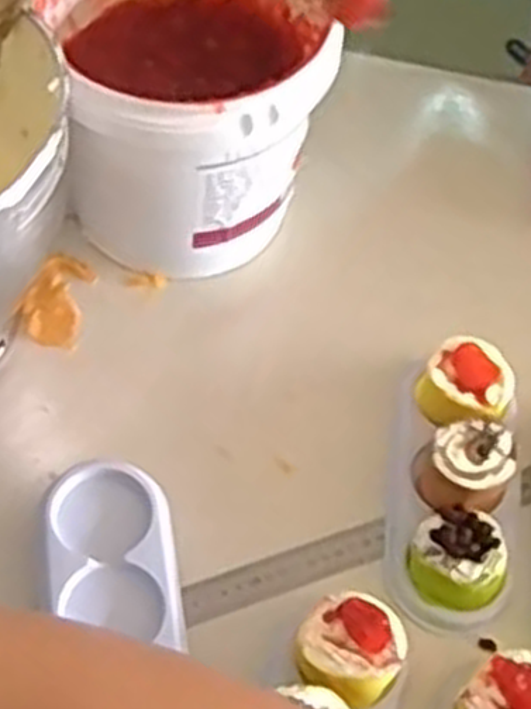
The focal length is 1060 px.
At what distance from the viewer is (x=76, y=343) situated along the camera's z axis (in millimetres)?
794

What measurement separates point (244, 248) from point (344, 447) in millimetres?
192

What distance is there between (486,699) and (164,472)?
0.261 meters

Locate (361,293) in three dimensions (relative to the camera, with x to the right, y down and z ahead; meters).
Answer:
(0.074, -0.047, 0.849)

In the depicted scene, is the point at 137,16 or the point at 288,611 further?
the point at 137,16

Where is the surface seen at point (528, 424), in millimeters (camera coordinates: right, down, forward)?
(187, 51, 778)

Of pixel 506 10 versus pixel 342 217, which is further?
pixel 506 10

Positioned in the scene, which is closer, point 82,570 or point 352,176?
point 82,570

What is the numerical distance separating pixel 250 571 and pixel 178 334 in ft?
0.659

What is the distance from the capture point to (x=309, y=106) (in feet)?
2.402

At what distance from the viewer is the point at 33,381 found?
0.773 meters

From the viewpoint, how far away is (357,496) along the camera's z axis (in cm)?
73.6

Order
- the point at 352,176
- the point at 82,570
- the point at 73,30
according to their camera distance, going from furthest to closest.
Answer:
1. the point at 352,176
2. the point at 73,30
3. the point at 82,570

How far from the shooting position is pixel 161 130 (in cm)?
68.4

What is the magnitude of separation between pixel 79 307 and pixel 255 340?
0.451 feet

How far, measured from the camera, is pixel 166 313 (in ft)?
2.688

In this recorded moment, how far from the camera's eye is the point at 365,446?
0.764 meters

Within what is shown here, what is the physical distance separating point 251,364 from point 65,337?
0.142 meters

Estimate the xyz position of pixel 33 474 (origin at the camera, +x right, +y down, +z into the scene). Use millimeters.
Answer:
(-162, 83, 725)

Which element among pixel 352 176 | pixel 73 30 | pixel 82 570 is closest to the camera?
pixel 82 570

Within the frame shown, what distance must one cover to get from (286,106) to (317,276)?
18.2 centimetres

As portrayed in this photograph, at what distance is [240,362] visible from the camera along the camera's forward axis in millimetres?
803

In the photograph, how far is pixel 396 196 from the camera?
89.4 cm
